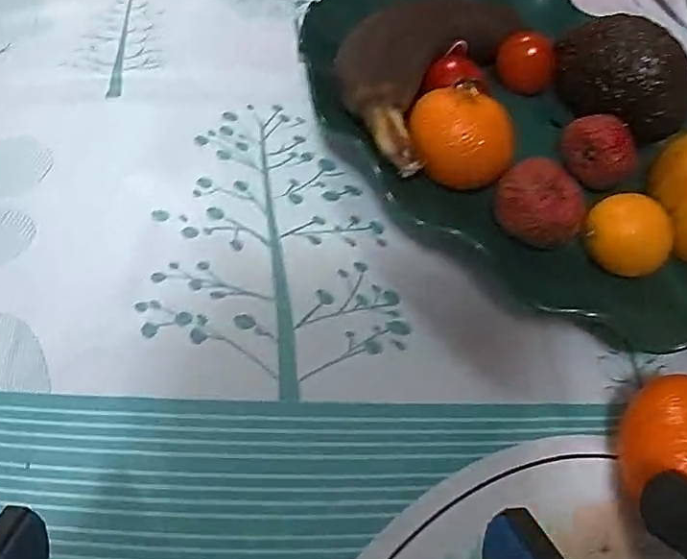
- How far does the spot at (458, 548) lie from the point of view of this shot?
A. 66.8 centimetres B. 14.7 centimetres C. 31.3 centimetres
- B.
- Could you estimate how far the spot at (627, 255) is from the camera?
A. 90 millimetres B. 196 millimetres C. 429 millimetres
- B.
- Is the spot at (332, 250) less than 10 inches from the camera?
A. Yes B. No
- A.
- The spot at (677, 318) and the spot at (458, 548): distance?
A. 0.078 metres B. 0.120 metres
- B.
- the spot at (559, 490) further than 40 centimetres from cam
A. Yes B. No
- B.
